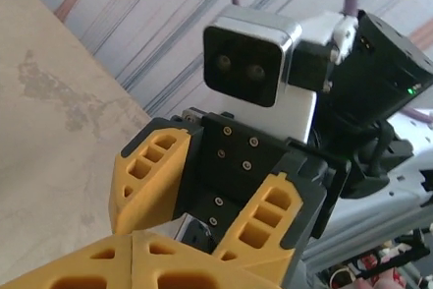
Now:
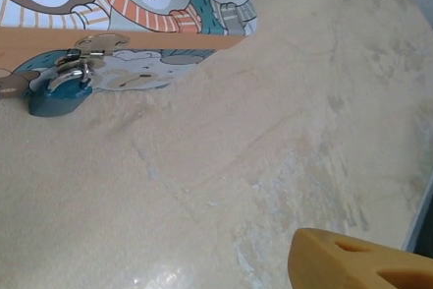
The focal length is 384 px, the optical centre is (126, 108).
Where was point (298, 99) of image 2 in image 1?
[55, 224]
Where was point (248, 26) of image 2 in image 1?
out of view
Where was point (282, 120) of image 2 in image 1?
[41, 242]
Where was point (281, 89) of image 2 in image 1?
[41, 220]
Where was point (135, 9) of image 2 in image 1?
out of view
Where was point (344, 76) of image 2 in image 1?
[96, 198]
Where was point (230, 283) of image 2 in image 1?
out of view
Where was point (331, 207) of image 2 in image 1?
out of view
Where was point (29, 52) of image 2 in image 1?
out of view
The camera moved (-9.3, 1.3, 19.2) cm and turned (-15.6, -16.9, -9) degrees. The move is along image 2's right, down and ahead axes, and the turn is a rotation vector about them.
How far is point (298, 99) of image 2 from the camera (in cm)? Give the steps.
Match in image 1: (55, 224)
Lens distortion: small
Without the rotation = (55, 224) rotated by (15.6, 16.9, 9) degrees = (162, 112)
Disparity in x = 162 - 298 = -136 px
Pixels from centre = 162 - 126 = 36 px
Depth = (focal length × move right - pixels from centre × move ahead) / disparity = (384 × (-9.3) - 36 × 19.2) / (-136) = (-3571.2 - 691.2) / (-136) = -4262.4 / (-136) = 31.3 cm
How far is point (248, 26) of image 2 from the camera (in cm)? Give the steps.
Match in image 1: out of view, so can't triangulate
Depth by eye ≈ 18.3 cm
